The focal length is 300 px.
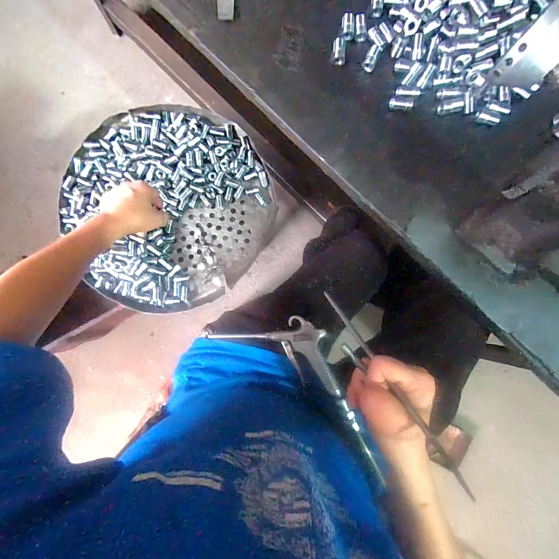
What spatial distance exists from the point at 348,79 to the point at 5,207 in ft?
3.948

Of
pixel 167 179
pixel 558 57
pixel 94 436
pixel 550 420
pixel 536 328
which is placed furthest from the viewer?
pixel 550 420

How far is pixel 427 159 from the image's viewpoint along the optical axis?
1.239ft

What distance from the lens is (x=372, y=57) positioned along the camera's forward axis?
36.8 cm

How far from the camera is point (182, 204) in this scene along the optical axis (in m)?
0.570

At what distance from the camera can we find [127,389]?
90.5cm

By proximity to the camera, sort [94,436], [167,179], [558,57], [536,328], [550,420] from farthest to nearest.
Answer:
1. [550,420]
2. [94,436]
3. [167,179]
4. [536,328]
5. [558,57]

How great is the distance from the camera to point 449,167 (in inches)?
14.63

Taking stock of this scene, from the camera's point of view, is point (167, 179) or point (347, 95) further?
point (167, 179)

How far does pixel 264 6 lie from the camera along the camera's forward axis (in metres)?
0.386

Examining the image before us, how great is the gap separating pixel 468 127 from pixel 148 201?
1.476ft

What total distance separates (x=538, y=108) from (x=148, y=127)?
604 mm

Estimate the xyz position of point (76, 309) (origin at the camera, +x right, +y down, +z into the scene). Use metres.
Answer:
(-0.585, 0.085, 0.856)

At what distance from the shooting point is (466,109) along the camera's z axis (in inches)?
14.50

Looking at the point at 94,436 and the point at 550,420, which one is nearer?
the point at 94,436

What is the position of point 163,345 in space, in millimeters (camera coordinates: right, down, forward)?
(-365, 206, 934)

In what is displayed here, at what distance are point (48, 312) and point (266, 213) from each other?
37.4cm

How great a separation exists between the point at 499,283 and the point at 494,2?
31.8 centimetres

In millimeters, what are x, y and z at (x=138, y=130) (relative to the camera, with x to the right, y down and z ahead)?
(-266, -283, 561)

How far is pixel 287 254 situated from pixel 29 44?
1.165 m

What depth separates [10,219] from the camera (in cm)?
101.5

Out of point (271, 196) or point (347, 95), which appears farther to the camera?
point (271, 196)

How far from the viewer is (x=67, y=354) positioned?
2.880 feet
